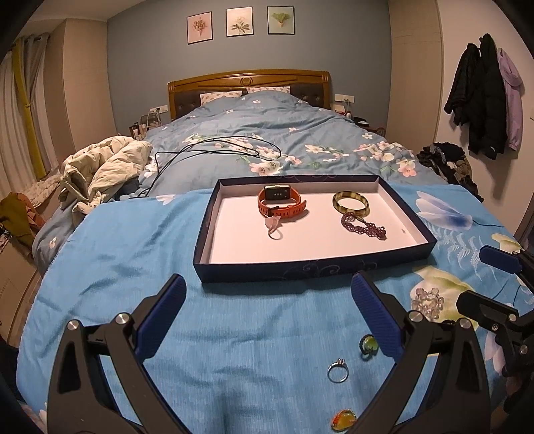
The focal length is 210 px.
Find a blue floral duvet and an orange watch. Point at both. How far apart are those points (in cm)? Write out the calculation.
Blue floral duvet: at (245, 355), depth ≈ 14.6 cm
Orange watch: at (271, 193), depth ≈ 32.7 cm
Gap across the image ≈ 15.6 cm
Depth gap = 32.7 − 14.6 = 18.1 cm
Distance = √(gap across the image² + depth gap²) = √(15.6² + 18.1²) = 23.9 cm
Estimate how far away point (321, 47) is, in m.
1.670
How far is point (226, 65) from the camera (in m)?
1.798
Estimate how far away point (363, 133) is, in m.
0.987
